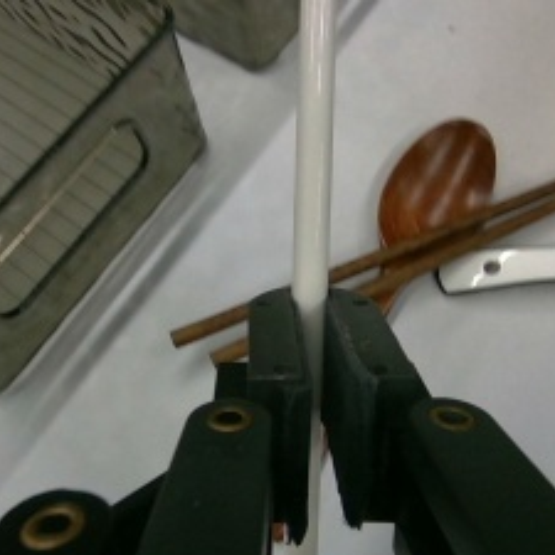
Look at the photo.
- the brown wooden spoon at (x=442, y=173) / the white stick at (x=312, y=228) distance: 15 centimetres
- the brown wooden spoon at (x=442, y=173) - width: 5 centimetres
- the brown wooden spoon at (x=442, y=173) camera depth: 21 centimetres
